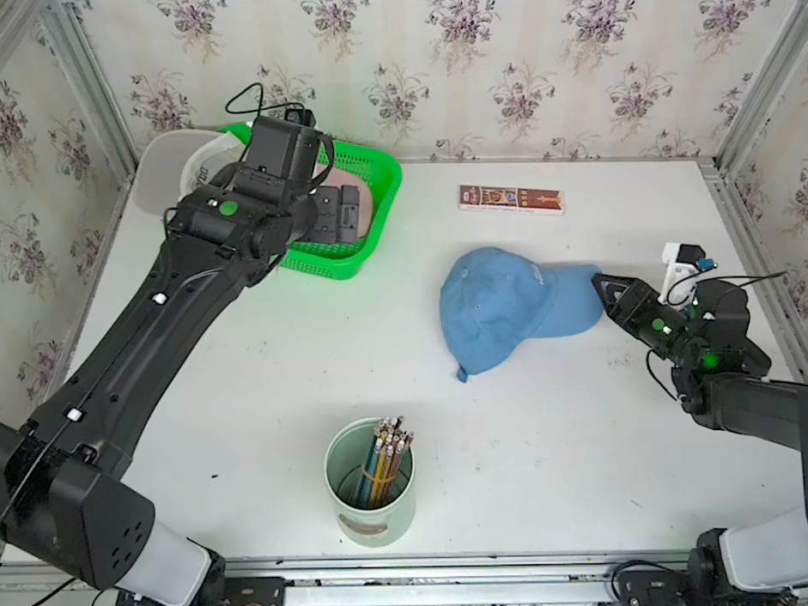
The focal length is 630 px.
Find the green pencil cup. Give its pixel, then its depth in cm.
(378, 527), 72.6 cm
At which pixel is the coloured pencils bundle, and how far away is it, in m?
(392, 439), 0.699 m
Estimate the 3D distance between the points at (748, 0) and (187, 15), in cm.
92.0
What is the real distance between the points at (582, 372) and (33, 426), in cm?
71.5
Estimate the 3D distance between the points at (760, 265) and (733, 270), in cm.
8.0
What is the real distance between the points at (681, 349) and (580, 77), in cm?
55.6
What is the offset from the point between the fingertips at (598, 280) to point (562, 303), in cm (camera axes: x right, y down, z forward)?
-5.2, 3.4, -0.1
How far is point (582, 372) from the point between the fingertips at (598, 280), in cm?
13.8
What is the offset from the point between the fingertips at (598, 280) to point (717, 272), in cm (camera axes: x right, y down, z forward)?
12.3, -2.0, -10.4
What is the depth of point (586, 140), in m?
1.238
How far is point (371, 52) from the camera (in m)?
1.093
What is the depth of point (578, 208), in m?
1.152
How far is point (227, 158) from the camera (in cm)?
113.0
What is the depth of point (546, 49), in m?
1.092
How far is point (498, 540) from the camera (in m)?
0.803
